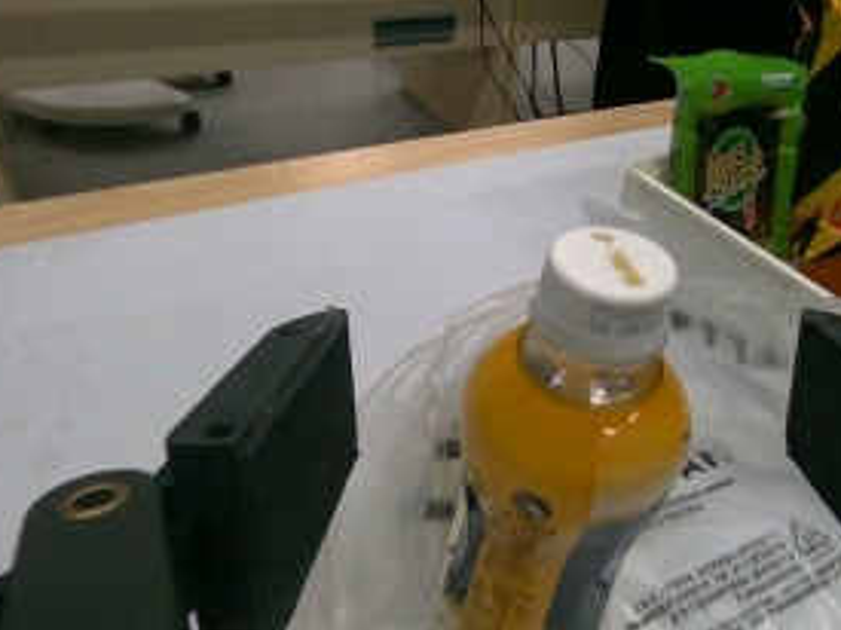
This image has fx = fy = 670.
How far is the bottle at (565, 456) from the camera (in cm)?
16.1
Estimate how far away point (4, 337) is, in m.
0.330
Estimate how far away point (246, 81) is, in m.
2.051
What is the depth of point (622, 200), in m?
0.392
